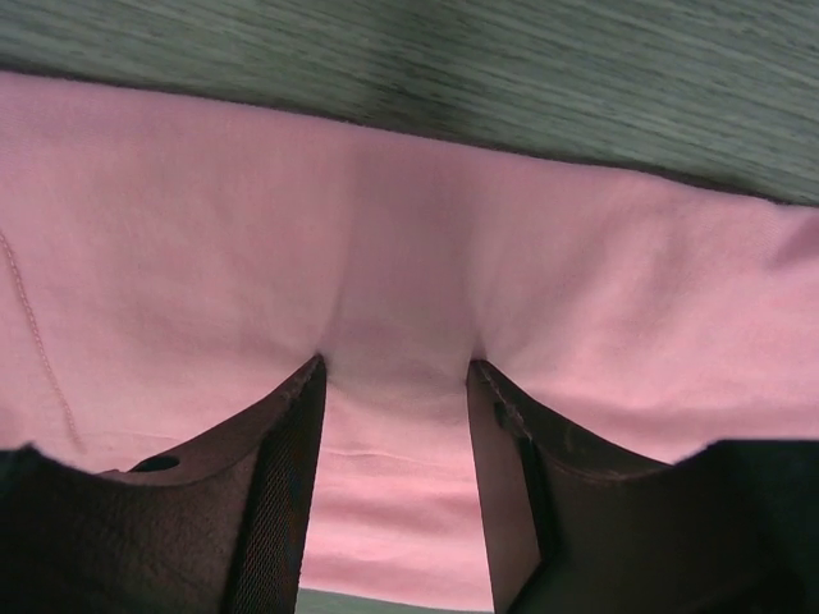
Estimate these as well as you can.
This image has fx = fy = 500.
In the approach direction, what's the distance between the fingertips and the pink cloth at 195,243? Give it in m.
0.012 meters
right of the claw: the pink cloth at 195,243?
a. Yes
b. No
b. No
